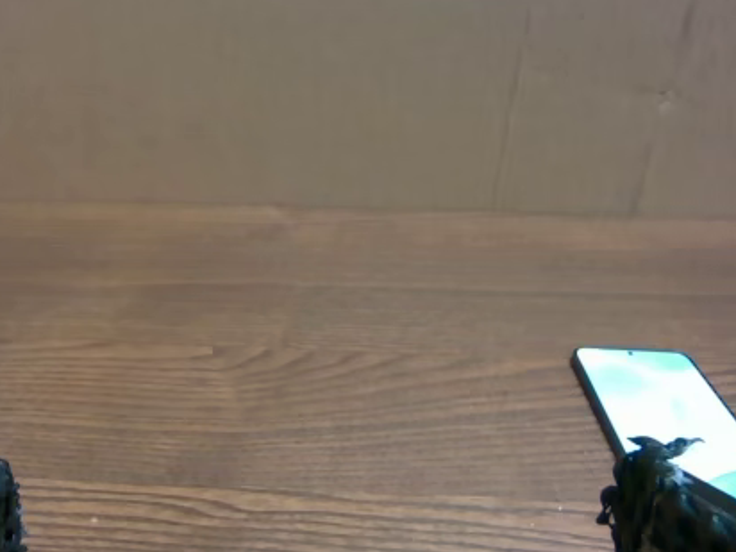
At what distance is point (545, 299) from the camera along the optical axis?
1.581 ft

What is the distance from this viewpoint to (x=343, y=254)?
52.9cm

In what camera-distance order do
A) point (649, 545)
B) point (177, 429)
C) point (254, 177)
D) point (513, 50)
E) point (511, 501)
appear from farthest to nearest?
point (254, 177) > point (513, 50) > point (177, 429) > point (511, 501) > point (649, 545)

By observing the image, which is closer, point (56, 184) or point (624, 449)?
point (624, 449)

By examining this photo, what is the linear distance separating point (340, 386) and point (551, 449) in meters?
0.13

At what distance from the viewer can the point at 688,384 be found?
1.259ft

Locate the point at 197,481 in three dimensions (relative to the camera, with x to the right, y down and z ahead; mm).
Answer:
(-90, 109, 297)

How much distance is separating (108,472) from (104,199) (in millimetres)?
397

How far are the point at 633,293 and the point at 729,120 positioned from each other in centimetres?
23.9

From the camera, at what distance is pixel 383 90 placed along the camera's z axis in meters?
0.57

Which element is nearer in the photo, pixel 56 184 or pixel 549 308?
pixel 549 308

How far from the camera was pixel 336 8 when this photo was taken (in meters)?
0.53

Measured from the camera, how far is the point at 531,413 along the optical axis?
14.33 inches

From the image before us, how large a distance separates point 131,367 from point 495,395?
238mm

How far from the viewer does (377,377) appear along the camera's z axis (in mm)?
382

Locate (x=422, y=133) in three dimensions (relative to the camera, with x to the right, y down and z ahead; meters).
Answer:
(0.052, -0.143, 0.594)

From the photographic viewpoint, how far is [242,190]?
0.61m

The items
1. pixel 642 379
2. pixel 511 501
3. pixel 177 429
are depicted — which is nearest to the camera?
pixel 511 501

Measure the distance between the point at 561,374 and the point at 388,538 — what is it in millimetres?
179

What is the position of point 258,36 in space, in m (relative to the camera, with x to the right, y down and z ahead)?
(-0.104, -0.225, 0.540)

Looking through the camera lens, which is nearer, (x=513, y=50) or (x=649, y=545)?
(x=649, y=545)

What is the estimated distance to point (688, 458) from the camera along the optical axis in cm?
32.9

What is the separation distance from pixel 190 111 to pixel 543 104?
34.8 cm
